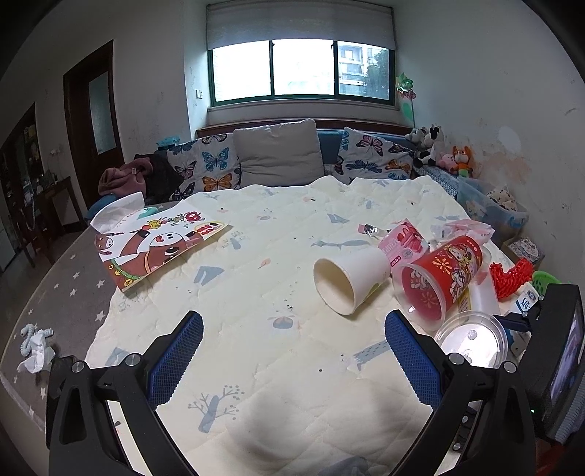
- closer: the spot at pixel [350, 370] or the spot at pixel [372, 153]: The spot at pixel [350, 370]
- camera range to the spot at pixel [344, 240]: 39.5 centimeters
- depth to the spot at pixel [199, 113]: 169.7 centimeters
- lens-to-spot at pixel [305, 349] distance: 23.0 centimeters
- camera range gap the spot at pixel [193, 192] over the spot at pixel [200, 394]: 125.5 centimeters
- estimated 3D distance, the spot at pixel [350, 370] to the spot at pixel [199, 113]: 223.7 centimeters
